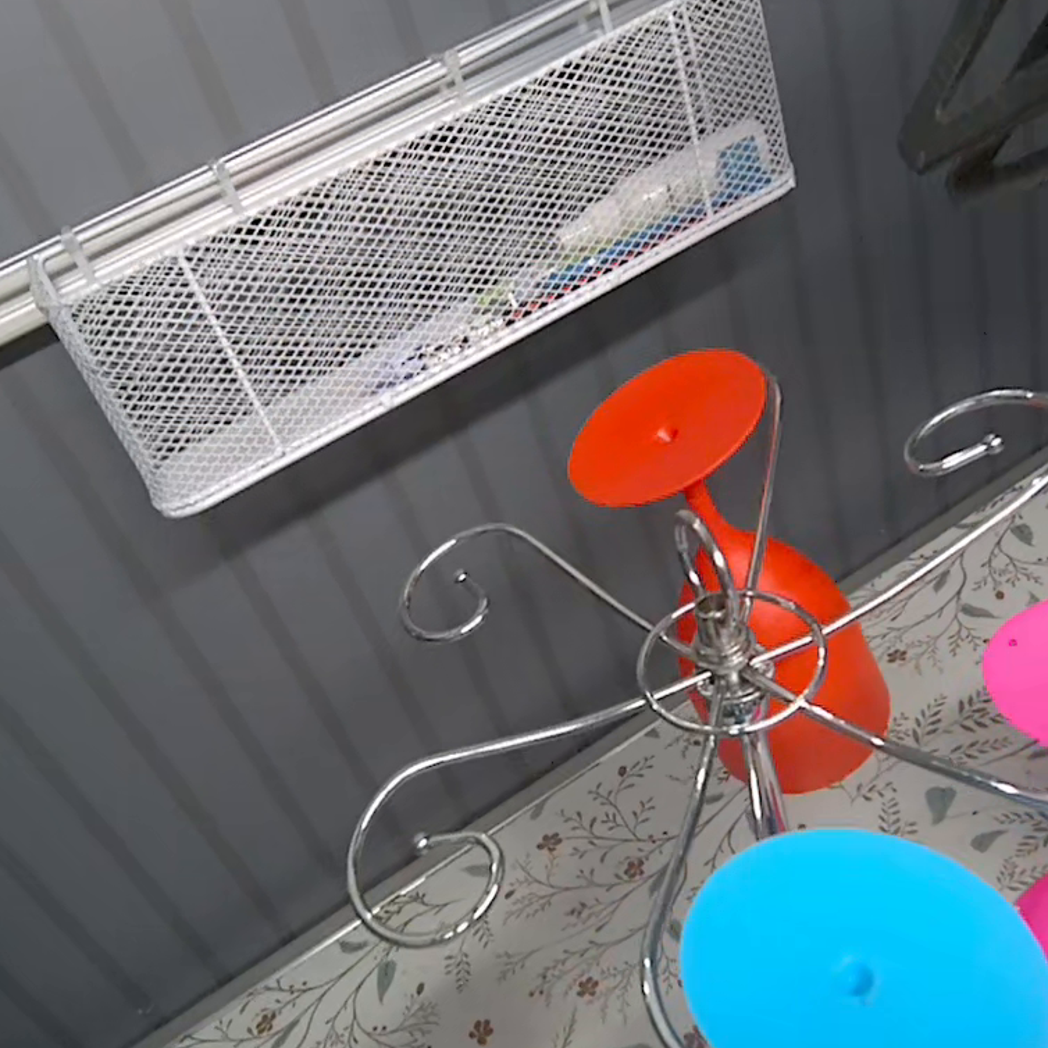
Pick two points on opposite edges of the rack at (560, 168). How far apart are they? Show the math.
Real size ~ 38.3 cm
Edge pixels: (93, 393), (770, 60)
Size in pixels = sqrt((770 - 93)**2 + (393 - 60)**2) = 754 px
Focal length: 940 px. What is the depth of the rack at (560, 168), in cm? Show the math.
Distance = focal length * real size / size in pixels = 940 * 38.3 / 754 = 47.7 cm
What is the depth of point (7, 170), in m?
0.480
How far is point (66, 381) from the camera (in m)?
0.532
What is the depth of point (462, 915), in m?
0.681
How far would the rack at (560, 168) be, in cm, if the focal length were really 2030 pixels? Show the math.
Distance = focal length * real size / size in pixels = 2030 * 38.3 / 754 = 103.1 cm
